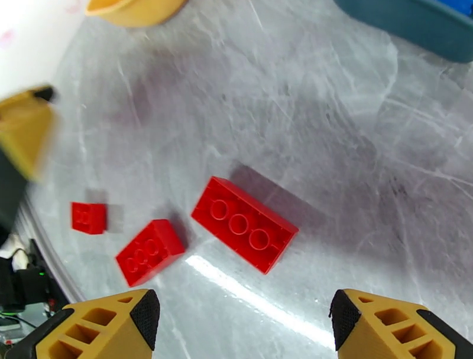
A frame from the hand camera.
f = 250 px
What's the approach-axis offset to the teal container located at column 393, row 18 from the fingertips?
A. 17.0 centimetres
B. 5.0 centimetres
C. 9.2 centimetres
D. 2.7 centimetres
C
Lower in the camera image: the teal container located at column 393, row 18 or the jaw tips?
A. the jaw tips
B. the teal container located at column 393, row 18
A
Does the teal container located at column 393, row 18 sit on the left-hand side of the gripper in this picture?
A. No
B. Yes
A
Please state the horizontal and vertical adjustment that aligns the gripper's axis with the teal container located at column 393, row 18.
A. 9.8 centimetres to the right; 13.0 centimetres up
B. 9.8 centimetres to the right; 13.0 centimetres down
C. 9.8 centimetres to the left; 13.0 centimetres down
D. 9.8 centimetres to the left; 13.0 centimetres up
A
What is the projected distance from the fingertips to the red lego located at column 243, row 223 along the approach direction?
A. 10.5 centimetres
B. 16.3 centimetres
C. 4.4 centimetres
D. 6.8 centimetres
D
